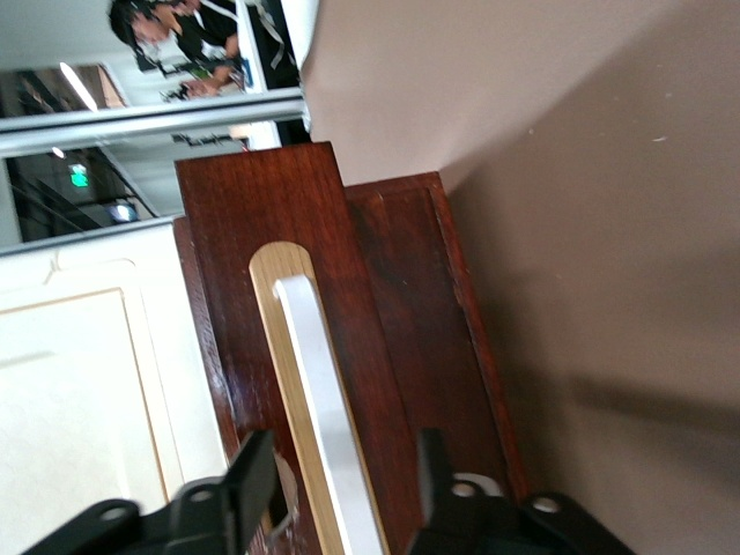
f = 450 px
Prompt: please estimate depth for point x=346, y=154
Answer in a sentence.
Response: Point x=346, y=154 sits 60.7 centimeters from the camera.

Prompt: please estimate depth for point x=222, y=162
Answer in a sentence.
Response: Point x=222, y=162 sits 21.7 centimeters from the camera.

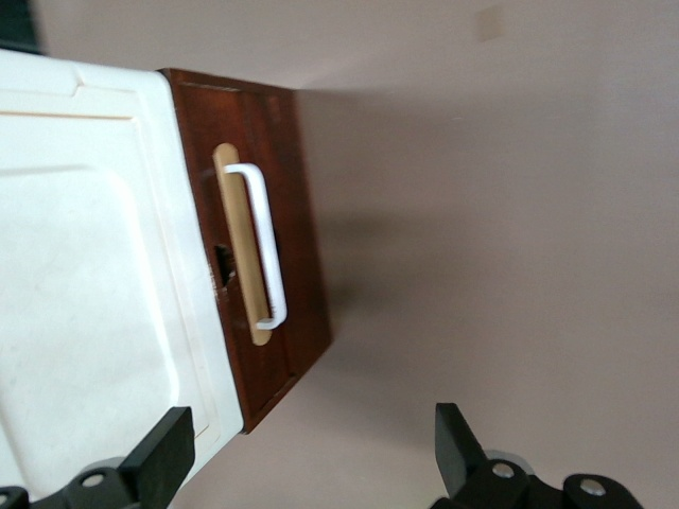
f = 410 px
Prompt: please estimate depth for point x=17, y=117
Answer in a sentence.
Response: Point x=17, y=117 sits 23.8 centimeters from the camera.

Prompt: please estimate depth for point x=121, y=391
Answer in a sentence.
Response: Point x=121, y=391 sits 29.7 centimeters from the camera.

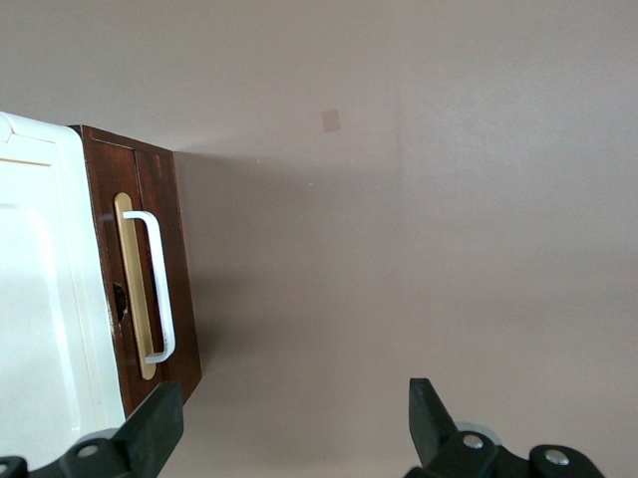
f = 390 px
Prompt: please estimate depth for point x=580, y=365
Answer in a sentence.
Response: Point x=580, y=365 sits 58.3 centimeters from the camera.

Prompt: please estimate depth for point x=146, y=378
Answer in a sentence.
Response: Point x=146, y=378 sits 42.5 centimeters from the camera.

